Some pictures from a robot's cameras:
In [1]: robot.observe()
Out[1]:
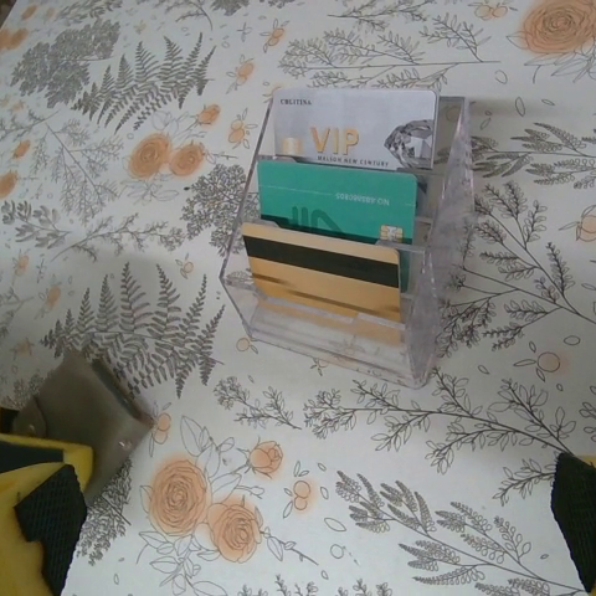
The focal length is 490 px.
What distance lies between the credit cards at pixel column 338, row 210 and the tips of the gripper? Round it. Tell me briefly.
Around 0.16m, I'd say.

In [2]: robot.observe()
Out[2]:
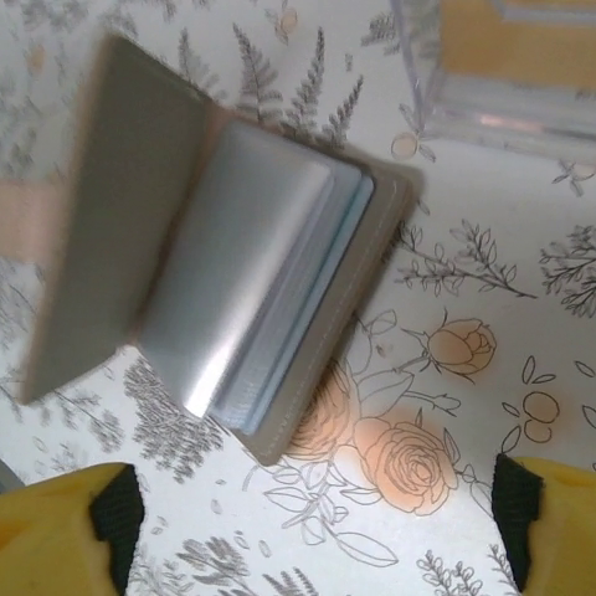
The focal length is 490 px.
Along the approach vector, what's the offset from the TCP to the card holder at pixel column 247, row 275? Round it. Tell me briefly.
Around 0.08m to go.

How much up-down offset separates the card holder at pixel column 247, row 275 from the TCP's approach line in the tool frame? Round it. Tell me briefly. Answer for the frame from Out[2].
Approximately 0.01m up.

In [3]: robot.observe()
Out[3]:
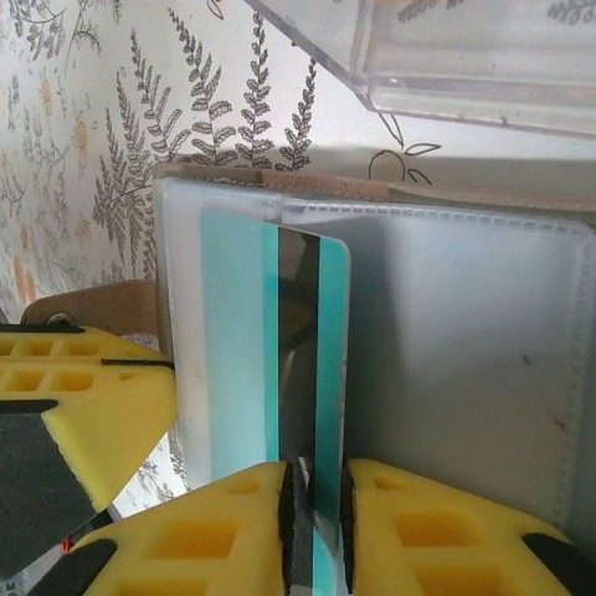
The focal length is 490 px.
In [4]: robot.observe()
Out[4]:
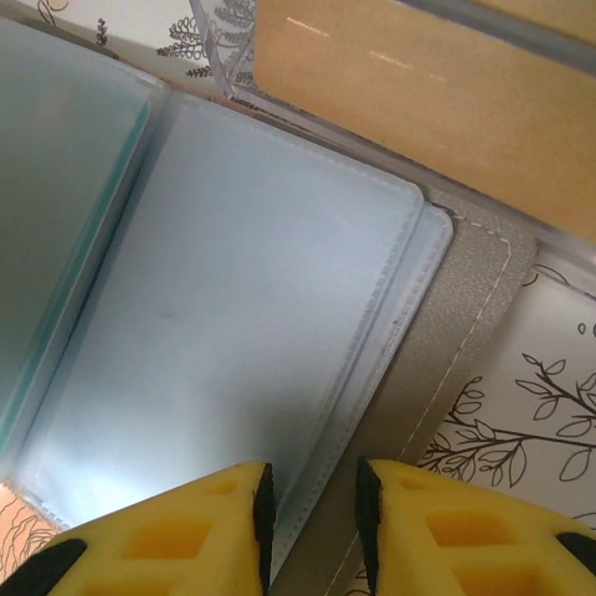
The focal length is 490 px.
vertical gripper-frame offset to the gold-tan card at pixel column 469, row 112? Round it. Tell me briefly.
Just 0.07m up.

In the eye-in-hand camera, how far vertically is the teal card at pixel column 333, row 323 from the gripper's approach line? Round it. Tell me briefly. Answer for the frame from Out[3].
Roughly 0.03m up.

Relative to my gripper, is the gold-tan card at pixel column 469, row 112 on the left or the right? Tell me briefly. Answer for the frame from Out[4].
Right!

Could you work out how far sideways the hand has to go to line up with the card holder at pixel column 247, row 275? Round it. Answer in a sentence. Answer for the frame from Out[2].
My estimate is 0.02m left.

